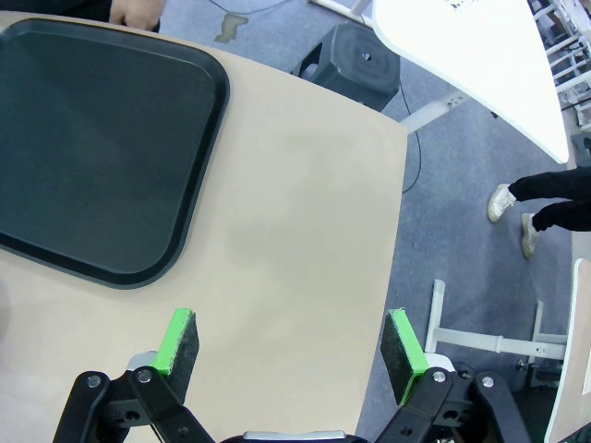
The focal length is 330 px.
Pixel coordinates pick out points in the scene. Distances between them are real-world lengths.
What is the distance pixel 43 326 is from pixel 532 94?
37.88 inches

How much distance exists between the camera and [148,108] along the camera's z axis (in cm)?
31.6

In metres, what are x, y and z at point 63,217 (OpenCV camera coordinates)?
(-0.230, -0.011, 0.273)

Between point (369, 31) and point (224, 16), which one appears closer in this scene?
point (369, 31)

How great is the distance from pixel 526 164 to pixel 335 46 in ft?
5.390

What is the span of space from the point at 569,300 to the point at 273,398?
2627 mm

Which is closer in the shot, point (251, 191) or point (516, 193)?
point (251, 191)

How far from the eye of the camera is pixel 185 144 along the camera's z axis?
1.065 ft

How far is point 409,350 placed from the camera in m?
0.123

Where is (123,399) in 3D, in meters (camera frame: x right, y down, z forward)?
(-0.051, 0.050, 0.080)

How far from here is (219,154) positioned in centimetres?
34.0

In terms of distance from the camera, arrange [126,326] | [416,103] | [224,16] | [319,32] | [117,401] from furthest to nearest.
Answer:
[416,103] → [319,32] → [224,16] → [126,326] → [117,401]

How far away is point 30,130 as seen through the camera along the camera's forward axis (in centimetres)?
26.8

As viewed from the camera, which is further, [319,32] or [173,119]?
[319,32]

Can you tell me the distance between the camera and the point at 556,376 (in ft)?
4.699

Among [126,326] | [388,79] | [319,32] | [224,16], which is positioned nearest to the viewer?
[126,326]

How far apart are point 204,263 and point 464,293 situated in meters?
1.508

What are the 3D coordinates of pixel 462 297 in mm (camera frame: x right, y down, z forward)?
(807, 336, 1471)

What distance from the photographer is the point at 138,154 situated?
0.307 m

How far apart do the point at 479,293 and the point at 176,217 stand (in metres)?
1.639

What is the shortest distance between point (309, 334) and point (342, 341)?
0.041 metres

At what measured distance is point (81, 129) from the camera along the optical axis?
0.289m

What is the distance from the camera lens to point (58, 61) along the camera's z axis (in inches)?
11.17
